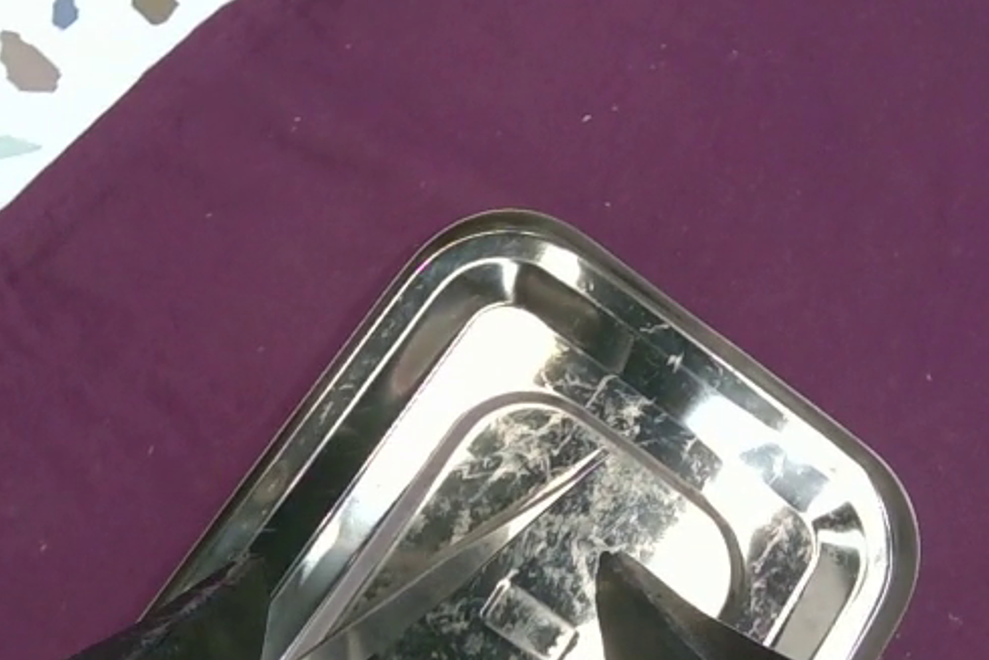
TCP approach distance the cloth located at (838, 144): 140 mm
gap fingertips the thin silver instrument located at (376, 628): 64 mm
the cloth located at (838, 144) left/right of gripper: right
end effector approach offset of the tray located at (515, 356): 79 mm
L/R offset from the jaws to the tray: right: 19 mm
